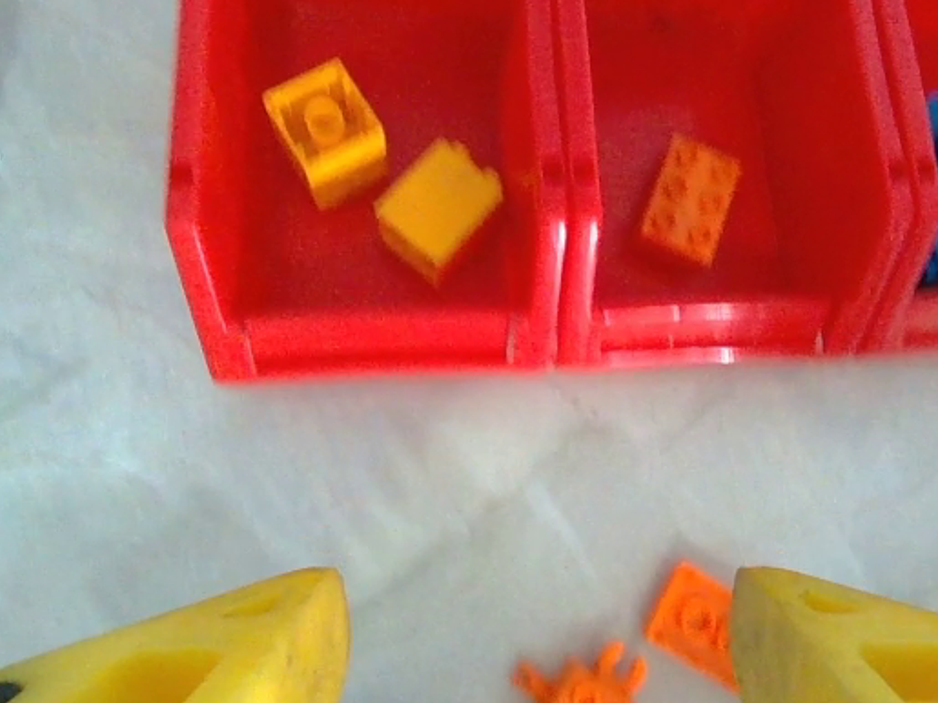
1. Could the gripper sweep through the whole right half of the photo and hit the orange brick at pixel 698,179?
yes
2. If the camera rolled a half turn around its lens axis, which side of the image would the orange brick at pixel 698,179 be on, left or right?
left
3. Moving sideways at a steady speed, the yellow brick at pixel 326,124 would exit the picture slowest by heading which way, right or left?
right
